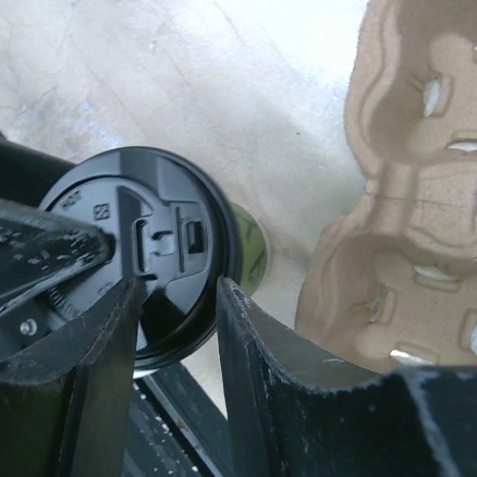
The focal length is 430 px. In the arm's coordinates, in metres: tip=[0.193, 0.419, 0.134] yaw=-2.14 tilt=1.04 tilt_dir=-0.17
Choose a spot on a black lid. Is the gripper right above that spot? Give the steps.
Black lid: at (169, 220)
Where the gripper would land: (175, 286)
Error right in the picture ≈ -0.003 m
Error up in the picture ≈ 0.023 m
Picture right, in the arm's axes = (cos(yaw), sin(yaw)) = (cos(-2.14), sin(-2.14)) = (-0.539, -0.842)
Picture up, in the arm's axes = (-sin(yaw), cos(yaw)) = (0.842, -0.539)
Move = error right × picture right + error up × picture up = -0.003 × (-0.539, -0.842) + 0.023 × (0.842, -0.539) = (0.021, -0.010) m
New position = tip + move = (0.193, 0.419) + (0.021, -0.010) = (0.214, 0.409) m
Length of the move = √(0.021² + (-0.010)²) = 0.023 m
Lined up (within 0.02 m)? 0.023 ≥ 0.02, so no
